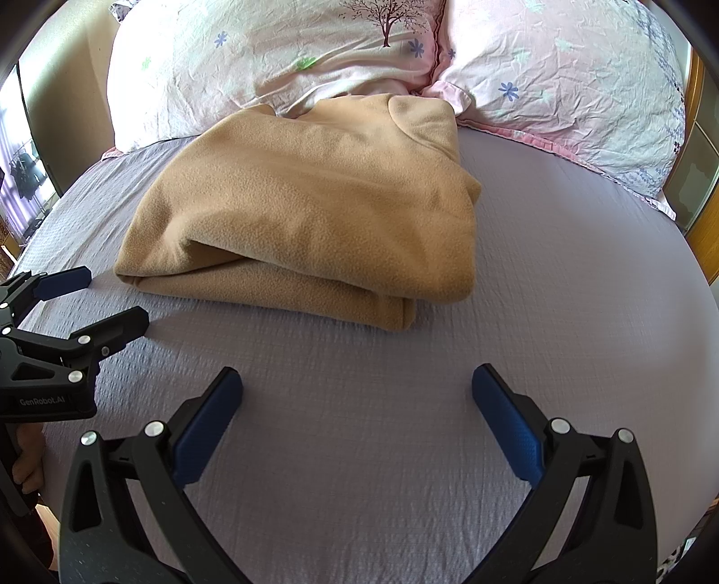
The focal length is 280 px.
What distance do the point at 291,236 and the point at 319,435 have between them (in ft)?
0.290

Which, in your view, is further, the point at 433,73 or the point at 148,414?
the point at 433,73

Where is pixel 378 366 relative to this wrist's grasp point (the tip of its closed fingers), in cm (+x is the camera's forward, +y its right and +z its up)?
(0.5, 0.9, 0.0)

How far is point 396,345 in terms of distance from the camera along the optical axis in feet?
0.459

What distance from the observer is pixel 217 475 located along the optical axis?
0.100 metres

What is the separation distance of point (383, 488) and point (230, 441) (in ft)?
0.246

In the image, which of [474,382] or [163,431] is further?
[474,382]

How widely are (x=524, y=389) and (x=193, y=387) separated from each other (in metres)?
0.178

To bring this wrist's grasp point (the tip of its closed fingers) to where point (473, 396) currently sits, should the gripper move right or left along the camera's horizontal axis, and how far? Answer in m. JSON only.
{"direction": "right", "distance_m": 0.055}

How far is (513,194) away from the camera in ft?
0.713

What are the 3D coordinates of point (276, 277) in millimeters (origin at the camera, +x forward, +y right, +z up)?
(128, -38, 7)

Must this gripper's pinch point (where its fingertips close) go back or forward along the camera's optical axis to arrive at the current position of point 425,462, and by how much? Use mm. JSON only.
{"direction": "back", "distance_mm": 22}

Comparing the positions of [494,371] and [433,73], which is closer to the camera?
[494,371]

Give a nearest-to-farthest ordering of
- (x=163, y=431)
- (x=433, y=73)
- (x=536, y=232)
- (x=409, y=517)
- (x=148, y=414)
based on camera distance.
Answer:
(x=163, y=431), (x=409, y=517), (x=148, y=414), (x=536, y=232), (x=433, y=73)

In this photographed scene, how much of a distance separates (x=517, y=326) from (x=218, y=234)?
0.166 metres

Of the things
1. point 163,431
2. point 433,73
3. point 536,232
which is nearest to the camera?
point 163,431

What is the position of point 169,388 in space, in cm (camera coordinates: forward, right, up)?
(12.3, -10.4, -5.3)

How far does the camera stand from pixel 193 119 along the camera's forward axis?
0.904 feet

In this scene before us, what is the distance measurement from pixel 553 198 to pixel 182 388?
1.131 ft

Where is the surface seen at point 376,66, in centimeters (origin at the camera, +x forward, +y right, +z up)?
(24.6, 2.2, 26.4)

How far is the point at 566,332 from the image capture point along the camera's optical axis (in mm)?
140

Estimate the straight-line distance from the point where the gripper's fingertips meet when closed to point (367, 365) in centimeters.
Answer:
0.6

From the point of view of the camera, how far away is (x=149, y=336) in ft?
0.453

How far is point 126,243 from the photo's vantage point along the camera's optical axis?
0.415 feet

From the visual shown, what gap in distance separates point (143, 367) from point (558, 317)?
0.864 ft

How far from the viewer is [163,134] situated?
0.291 meters

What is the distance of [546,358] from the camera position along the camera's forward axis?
0.433 ft
